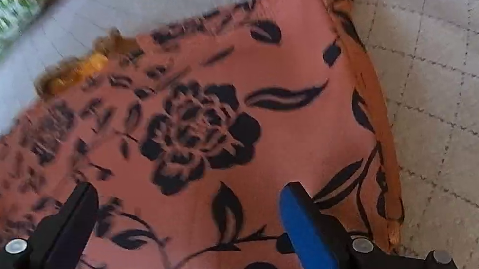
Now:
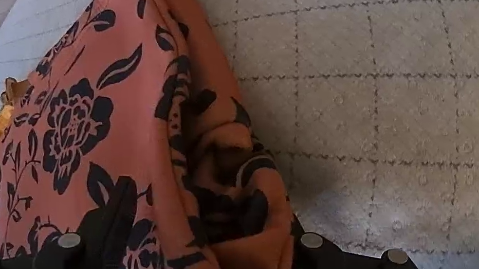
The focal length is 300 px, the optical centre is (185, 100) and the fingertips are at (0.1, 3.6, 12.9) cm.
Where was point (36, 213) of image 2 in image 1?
[116, 194]
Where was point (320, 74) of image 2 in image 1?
[453, 192]
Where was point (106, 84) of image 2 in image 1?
[257, 105]
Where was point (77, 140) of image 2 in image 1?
[203, 146]
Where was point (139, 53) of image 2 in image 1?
[310, 96]
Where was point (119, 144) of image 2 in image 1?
[263, 181]
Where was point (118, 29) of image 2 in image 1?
[285, 53]
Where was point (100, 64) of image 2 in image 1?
[254, 79]
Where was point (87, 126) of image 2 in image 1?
[222, 138]
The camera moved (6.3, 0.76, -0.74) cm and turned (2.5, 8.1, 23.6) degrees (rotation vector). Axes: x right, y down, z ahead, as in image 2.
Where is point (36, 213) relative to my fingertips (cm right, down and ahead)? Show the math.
In image 1: (116, 194)
Lens distortion: too large to triangulate
Depth: about 16.2 cm
Right of the camera: about -9.4 cm
Down from the camera: about 7.1 cm
From the fingertips = (right, down, depth) - fingertips = (-9.4, 7.1, 16.2) - (0.1, 3.6, 12.9) = (-9.5, 3.5, 3.3) cm
Between the fingers? no
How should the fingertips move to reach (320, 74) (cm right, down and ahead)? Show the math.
In image 1: (453, 192)
Lens distortion: too large to triangulate
Depth: about 11.9 cm
Right of the camera: about 5.8 cm
Down from the camera: about -1.1 cm
From the fingertips = (right, down, depth) - fingertips = (5.8, -1.1, 11.9) - (0.1, 3.6, 12.9) = (5.7, -4.7, -1.0) cm
Between the fingers? no
